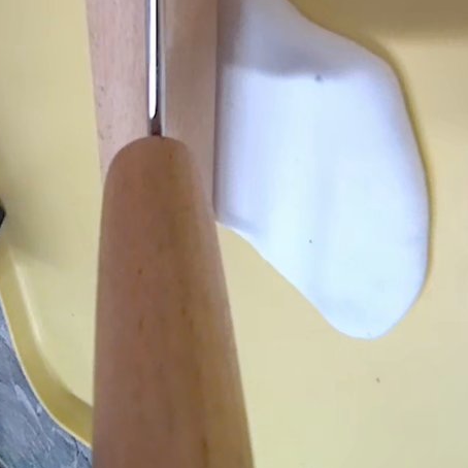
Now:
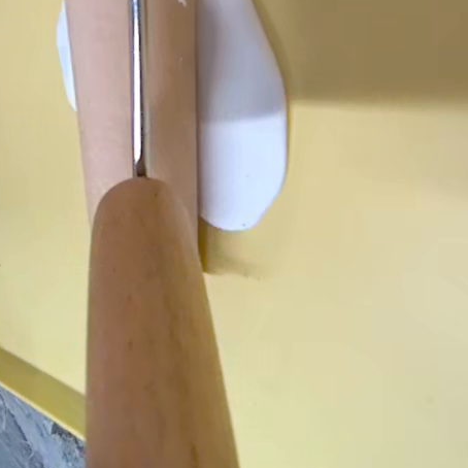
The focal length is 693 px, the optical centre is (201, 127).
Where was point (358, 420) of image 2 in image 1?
out of view
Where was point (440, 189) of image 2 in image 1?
out of view
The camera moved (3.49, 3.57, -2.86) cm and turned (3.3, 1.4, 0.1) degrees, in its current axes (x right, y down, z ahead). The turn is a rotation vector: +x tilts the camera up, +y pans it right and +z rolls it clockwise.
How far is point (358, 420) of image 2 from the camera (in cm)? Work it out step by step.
Match in image 1: out of view, so can't triangulate
Estimated depth ≈ 18.0 cm
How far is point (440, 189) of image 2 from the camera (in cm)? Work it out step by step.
Match in image 1: out of view, so can't triangulate
Estimated depth ≈ 14.2 cm
